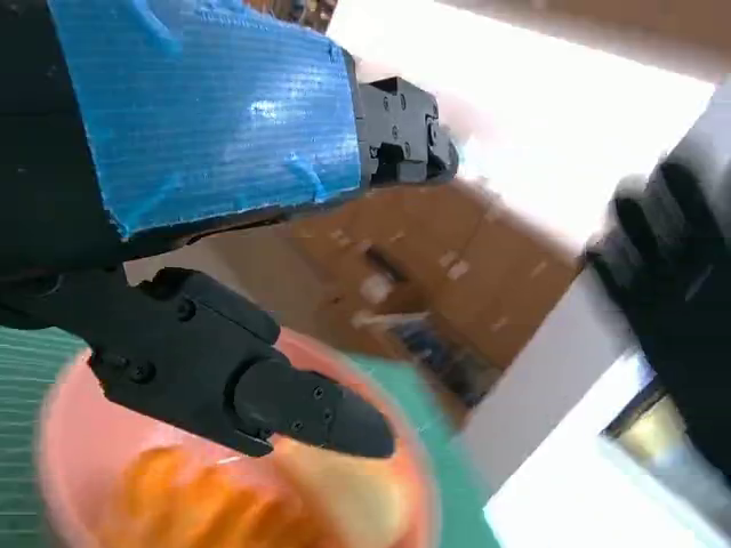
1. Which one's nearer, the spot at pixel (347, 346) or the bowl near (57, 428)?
The bowl near (57, 428) is closer.
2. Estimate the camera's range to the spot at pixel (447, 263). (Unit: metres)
About 1.871 metres.
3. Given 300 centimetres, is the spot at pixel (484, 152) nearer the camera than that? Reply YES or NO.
YES
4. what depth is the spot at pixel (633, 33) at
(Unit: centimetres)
147.8 centimetres.
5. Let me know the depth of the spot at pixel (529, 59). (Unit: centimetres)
Roughly 190.1 centimetres.
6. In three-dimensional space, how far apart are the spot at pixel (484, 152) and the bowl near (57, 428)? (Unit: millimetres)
About 2081 millimetres.
